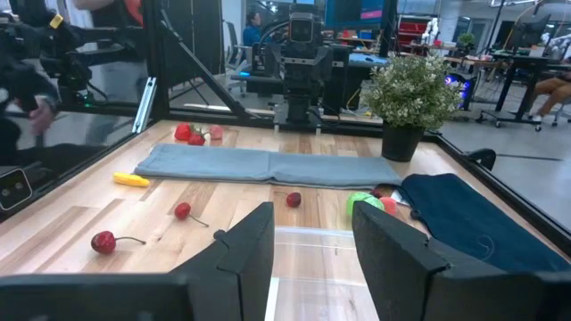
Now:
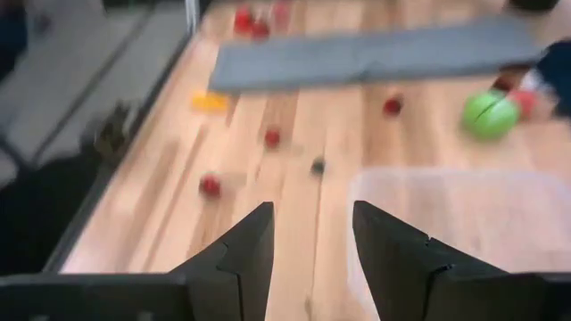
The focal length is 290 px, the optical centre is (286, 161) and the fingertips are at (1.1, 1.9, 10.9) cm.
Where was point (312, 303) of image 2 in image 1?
out of view
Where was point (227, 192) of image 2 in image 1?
[122, 249]
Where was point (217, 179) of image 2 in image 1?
[115, 237]
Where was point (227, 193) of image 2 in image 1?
[122, 250]
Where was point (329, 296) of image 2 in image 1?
out of view
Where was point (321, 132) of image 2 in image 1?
[230, 213]
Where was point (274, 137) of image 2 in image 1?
[184, 211]
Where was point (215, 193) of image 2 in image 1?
[109, 247]
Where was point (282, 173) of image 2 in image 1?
[184, 239]
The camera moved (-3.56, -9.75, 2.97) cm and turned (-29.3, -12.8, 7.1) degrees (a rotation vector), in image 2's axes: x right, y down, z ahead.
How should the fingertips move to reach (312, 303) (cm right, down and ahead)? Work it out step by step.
Match in image 1: out of view, so can't triangulate
Depth by eye: about 25.3 cm
Right of the camera = (x - centre x) * depth / focal length = (312 - 286) * 25.3 / 290 = 2.3 cm
Down from the camera = (y - centre y) * depth / focal length = (303 - 161) * 25.3 / 290 = 12.4 cm
Offset = (right, down, depth) - fingertips = (2.3, 12.4, 25.3) - (1.1, 1.9, 10.9) = (1.2, 10.5, 14.4) cm
Would the fingertips close on that exact spot? no
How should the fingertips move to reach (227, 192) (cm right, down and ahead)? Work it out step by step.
Match in image 1: (122, 249)
Lens distortion: small
Corrected for the turn = (122, 249) rotated by (29.3, 12.8, -7.1) degrees = (205, 110)
Parallax in y = 110 - 192 = -82 px
Pixels from centre = 110 - 161 = -51 px
Depth = (focal length * move down - pixels from centre * move ahead) / parallax = (290 * (-9.75) - (-51) * 2.97) / (-82) = (-2827.5 - (-151.47)) / (-82) = -2676.03 / (-82) = 32.6 cm
Right of the camera = (x - centre x) * depth / focal length = (227 - 286) * 32.6 / 290 = -6.6 cm
Down from the camera = (y - centre y) * depth / focal length = (192 - 161) * 32.6 / 290 = 3.5 cm
Offset = (right, down, depth) - fingertips = (-6.6, 3.5, 32.6) - (1.1, 1.9, 10.9) = (-7.7, 1.6, 21.7) cm
Would the fingertips close on that exact spot? no
